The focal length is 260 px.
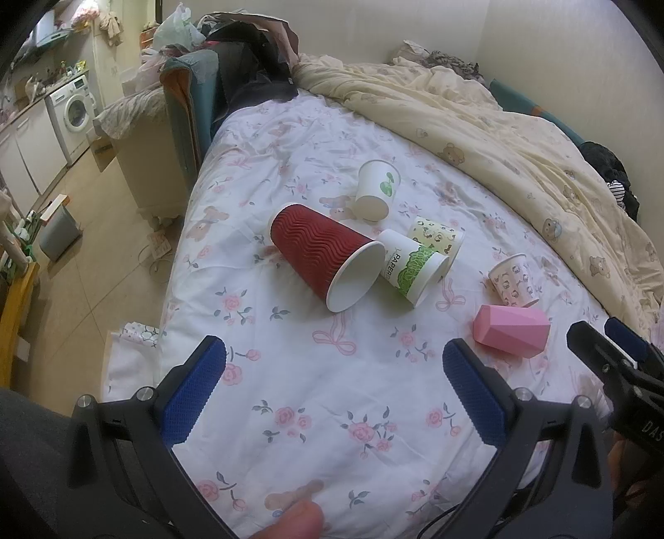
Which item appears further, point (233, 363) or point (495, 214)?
point (495, 214)

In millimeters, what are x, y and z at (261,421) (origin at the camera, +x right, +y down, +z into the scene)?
(-64, 137, 190)

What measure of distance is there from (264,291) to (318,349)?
0.09m

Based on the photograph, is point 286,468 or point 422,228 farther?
point 422,228

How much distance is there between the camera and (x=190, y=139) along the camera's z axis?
0.42 meters

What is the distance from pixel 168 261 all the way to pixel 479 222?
98.2cm

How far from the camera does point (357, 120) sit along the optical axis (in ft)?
2.06

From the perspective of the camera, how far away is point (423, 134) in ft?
1.78

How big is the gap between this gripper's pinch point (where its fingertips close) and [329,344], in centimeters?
13.6

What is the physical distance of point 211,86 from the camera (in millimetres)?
400

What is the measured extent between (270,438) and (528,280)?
1.206 ft

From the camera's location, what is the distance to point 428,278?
0.26 metres

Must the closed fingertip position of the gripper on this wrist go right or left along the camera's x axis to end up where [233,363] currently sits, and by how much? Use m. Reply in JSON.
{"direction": "left", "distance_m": 0.093}

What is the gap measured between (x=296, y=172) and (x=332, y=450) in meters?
0.41

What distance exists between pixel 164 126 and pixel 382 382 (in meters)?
0.78

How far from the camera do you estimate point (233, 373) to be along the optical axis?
206 millimetres

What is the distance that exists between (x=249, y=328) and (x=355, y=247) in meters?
0.13

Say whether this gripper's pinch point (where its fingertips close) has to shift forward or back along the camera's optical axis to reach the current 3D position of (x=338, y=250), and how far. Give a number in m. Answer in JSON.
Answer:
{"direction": "forward", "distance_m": 0.109}

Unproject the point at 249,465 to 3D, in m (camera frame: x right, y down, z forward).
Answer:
(-0.071, 0.168, 0.158)

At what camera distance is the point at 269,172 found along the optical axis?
411mm

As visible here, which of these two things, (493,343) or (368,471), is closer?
(368,471)

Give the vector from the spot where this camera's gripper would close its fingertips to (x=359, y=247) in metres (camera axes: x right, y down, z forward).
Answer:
(0.024, -0.052, 0.105)

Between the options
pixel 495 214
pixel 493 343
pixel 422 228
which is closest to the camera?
pixel 493 343

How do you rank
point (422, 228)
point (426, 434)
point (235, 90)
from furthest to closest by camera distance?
point (235, 90), point (422, 228), point (426, 434)

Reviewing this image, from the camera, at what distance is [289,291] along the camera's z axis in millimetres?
289

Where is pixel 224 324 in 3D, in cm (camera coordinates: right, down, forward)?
(-11.1, 6.0, 23.9)

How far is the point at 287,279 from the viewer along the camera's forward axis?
299 mm
